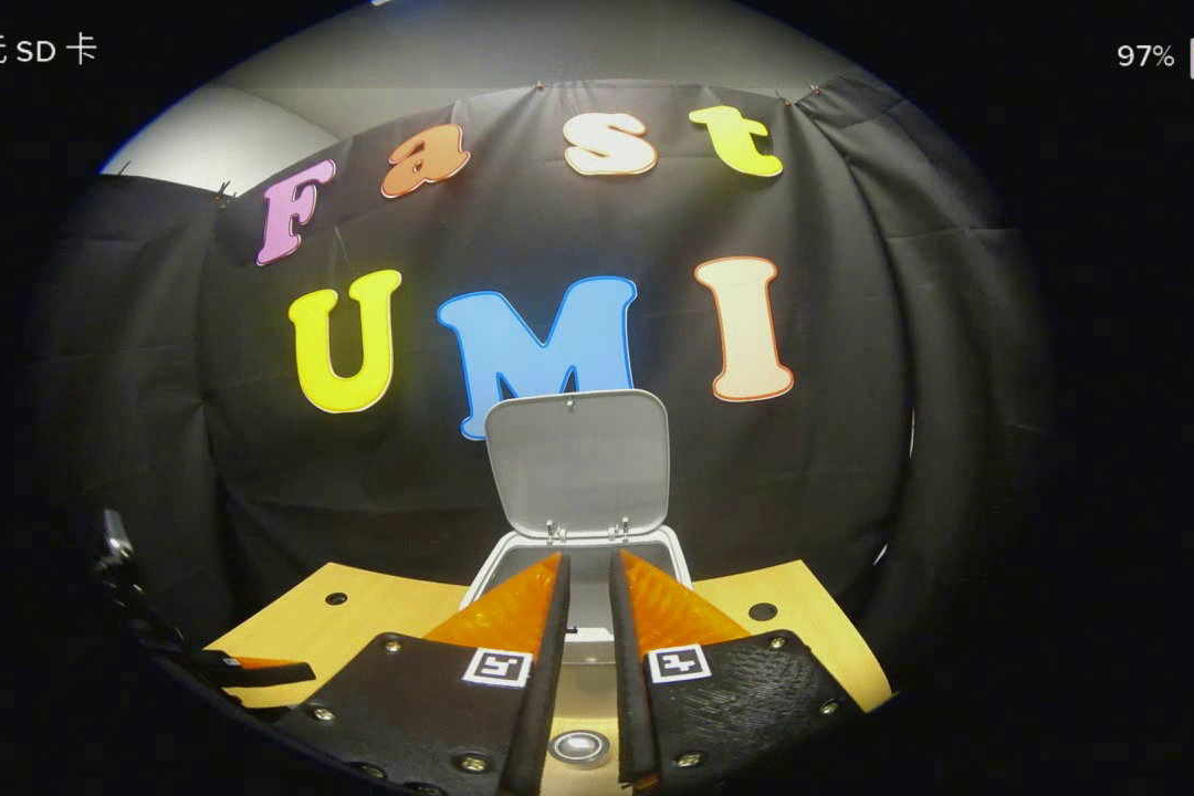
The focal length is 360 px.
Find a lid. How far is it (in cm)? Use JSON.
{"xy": [576, 443], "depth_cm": 36.2}
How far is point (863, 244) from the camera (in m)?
0.552
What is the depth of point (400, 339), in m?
0.567
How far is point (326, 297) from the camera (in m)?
0.530
